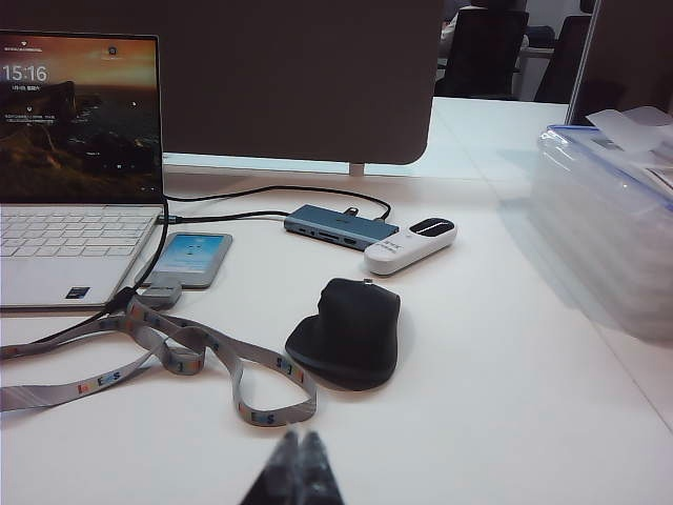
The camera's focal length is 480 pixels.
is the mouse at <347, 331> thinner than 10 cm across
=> Yes.
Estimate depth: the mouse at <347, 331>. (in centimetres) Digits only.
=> 33
